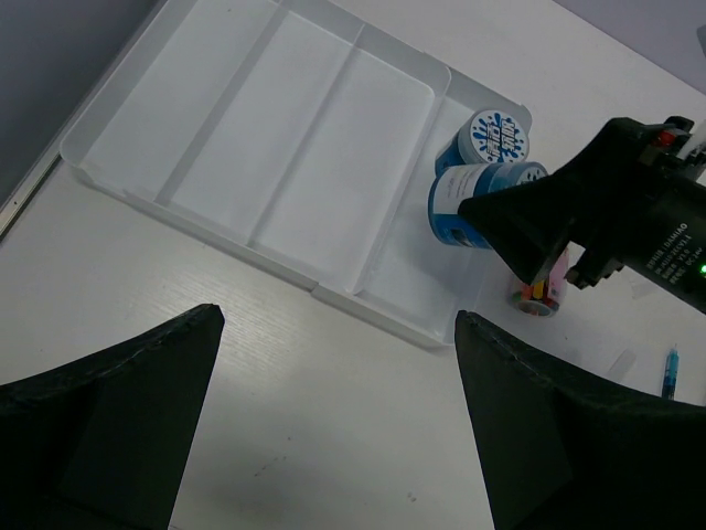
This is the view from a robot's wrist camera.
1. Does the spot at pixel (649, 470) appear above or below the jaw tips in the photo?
below
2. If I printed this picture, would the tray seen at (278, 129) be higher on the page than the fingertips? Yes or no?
yes
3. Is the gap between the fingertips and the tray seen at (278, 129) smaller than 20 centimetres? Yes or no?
no
